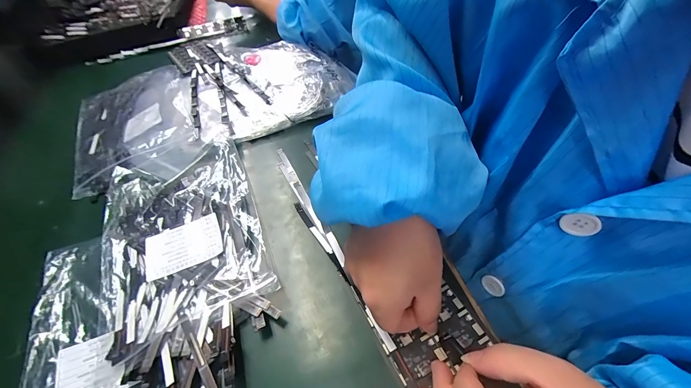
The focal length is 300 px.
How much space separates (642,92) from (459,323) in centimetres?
18.3

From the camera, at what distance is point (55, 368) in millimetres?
235

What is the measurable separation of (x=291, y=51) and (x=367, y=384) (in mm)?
459

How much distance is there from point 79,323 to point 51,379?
41 millimetres

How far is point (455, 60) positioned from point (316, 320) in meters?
0.224

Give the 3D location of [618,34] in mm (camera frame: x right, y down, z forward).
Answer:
(109, -64, 118)

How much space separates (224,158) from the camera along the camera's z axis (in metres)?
0.355

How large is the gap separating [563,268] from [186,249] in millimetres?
316

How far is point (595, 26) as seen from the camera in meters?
0.121

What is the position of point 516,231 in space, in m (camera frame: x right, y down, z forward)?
(0.123, 0.027, 0.214)

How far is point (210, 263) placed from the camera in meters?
0.277

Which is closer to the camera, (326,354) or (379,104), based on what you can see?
(379,104)

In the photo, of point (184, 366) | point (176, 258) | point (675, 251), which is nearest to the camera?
point (675, 251)

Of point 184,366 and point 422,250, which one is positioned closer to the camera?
point 422,250

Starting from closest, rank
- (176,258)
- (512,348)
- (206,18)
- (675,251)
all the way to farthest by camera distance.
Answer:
(675,251) < (512,348) < (176,258) < (206,18)

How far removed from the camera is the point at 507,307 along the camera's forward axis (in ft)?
0.829

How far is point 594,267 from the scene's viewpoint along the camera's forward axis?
18.4 centimetres

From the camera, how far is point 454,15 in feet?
0.590

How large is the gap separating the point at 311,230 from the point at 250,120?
18.6 cm

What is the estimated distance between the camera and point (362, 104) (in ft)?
0.652

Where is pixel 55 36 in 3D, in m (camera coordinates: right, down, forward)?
(-0.597, -0.324, 0.610)

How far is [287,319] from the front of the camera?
0.250 metres

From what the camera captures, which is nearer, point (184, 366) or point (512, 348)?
point (512, 348)
